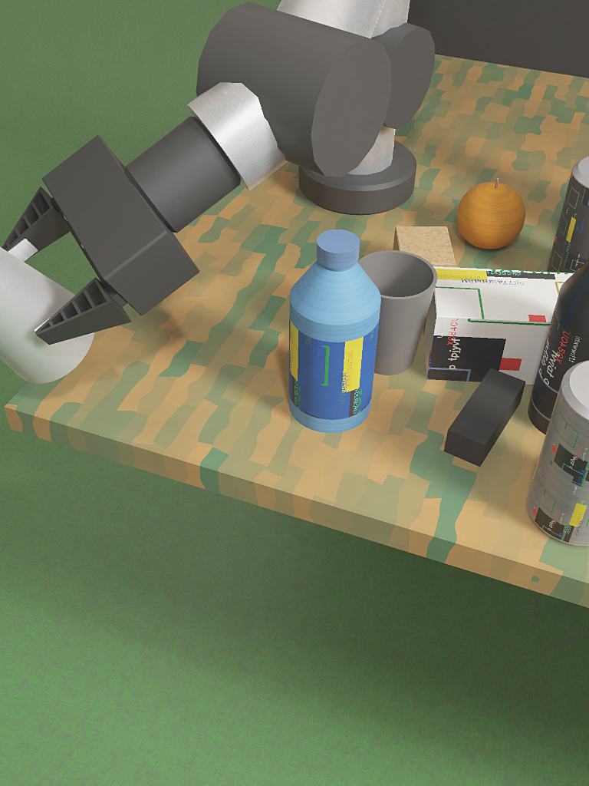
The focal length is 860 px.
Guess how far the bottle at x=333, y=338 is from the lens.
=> approximately 61.6 cm
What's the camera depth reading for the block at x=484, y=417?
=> approximately 66.3 cm
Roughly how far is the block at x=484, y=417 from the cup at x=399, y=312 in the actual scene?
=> approximately 10.4 cm
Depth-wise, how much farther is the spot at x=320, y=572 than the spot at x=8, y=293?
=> approximately 93.2 cm
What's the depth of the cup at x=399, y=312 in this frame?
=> approximately 67.6 cm
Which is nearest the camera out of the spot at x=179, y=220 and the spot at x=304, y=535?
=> the spot at x=179, y=220
